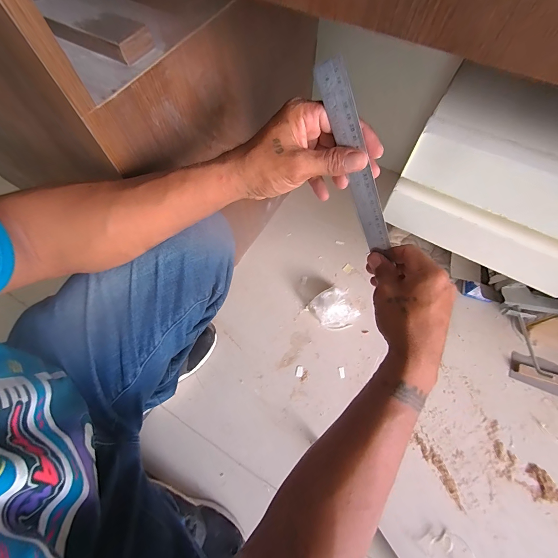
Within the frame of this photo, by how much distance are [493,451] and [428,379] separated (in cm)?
50.9

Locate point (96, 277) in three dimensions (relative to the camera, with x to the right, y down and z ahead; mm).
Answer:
(-216, -2, 345)

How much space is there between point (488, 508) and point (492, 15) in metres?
0.759

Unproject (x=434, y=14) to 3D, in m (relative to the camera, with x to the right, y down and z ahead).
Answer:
(0.094, -0.160, 0.177)

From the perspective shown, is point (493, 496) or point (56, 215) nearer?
point (56, 215)

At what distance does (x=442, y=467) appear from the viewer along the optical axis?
1.911 ft

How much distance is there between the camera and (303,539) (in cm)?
24.4

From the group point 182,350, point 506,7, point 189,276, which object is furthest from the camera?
point 182,350

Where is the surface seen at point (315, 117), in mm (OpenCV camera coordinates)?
(34, -152, 275)

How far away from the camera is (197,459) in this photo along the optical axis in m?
0.585

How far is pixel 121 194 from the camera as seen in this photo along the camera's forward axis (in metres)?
0.286

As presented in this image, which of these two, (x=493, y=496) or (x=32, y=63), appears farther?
(x=493, y=496)

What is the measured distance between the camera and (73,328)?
1.148 feet

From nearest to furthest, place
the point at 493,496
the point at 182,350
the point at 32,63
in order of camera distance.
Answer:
1. the point at 32,63
2. the point at 182,350
3. the point at 493,496

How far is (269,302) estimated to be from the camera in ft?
2.401

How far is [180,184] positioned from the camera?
287mm

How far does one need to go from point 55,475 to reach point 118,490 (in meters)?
0.148

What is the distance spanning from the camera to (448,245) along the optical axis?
33.2 cm

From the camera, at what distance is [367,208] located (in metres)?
0.325

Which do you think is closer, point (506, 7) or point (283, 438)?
point (506, 7)

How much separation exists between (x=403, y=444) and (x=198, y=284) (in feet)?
0.900

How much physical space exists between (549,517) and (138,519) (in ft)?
2.390

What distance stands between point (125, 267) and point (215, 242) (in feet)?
0.347
